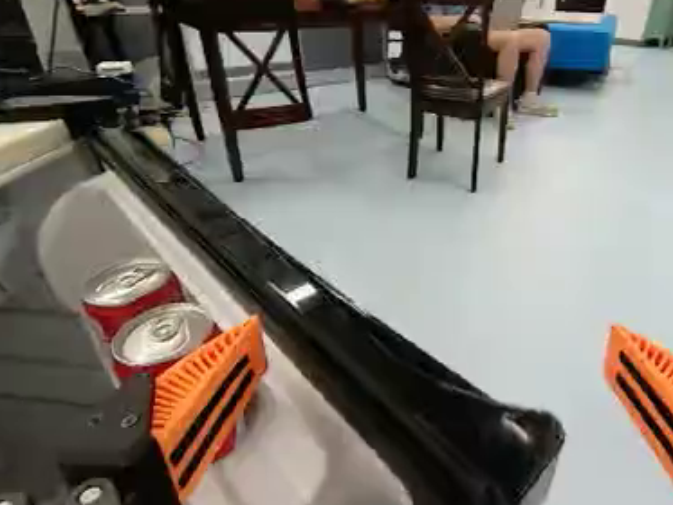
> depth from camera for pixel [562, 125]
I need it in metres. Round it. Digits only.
2.73
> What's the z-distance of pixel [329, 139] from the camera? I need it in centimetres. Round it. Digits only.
275
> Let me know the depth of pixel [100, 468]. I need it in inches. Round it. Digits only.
5
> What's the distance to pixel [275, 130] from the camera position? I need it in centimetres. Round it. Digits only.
295
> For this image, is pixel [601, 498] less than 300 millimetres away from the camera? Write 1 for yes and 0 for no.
0
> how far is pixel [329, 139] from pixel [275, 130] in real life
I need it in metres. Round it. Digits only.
0.41
